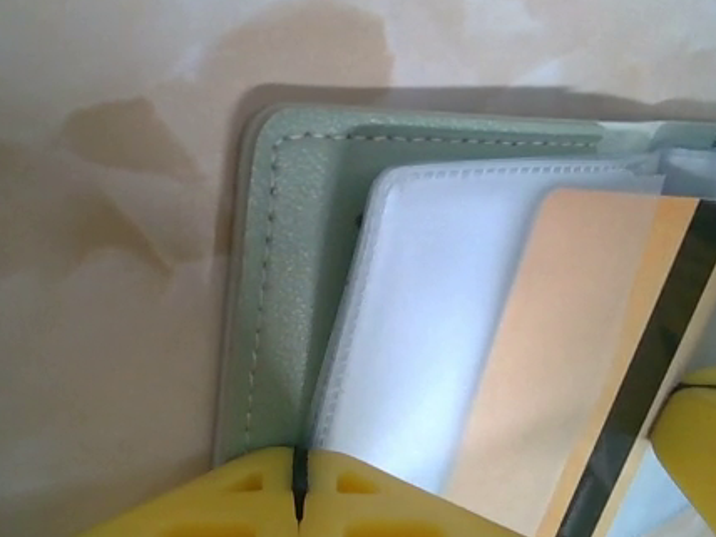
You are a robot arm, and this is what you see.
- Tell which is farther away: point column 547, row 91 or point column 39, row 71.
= point column 547, row 91
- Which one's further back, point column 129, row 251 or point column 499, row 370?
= point column 499, row 370
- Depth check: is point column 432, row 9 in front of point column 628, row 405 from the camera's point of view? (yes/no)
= Yes.
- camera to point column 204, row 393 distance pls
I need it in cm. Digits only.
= 8.3
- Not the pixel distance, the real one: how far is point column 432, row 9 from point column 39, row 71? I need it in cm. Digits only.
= 4.8
